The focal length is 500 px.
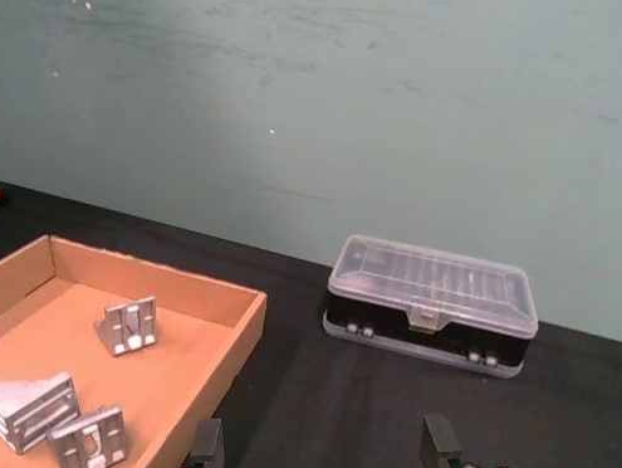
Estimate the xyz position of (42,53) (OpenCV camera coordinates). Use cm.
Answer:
(-45.7, -30.7, 82.8)

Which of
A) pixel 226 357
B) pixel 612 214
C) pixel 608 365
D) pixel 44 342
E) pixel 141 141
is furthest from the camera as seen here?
pixel 141 141

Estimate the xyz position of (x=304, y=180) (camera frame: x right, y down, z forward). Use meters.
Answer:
(-0.010, -0.081, 0.767)

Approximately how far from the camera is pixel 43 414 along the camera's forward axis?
0.27 m

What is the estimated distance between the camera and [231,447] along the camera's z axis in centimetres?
29.3

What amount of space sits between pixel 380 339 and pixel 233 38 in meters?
0.51

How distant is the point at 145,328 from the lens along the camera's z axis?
0.35 m

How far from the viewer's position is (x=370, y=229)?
76.7cm

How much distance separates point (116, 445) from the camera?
26.0cm

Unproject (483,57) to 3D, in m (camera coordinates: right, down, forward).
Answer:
(0.209, -0.215, 0.623)

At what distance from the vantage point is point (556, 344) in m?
0.43

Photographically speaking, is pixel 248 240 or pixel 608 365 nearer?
pixel 608 365

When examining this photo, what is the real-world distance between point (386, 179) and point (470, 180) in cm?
11.5

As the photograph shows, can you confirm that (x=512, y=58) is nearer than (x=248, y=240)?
Yes

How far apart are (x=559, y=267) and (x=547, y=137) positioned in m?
0.18

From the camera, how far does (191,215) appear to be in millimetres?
866

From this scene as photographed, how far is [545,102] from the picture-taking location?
2.034 feet

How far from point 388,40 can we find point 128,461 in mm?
571

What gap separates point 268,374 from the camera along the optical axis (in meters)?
0.35

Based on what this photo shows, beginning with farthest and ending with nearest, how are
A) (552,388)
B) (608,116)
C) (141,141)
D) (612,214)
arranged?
(141,141) → (612,214) → (608,116) → (552,388)

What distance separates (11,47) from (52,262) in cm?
62.6

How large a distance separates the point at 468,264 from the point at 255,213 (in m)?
0.46

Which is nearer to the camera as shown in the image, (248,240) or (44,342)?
(44,342)
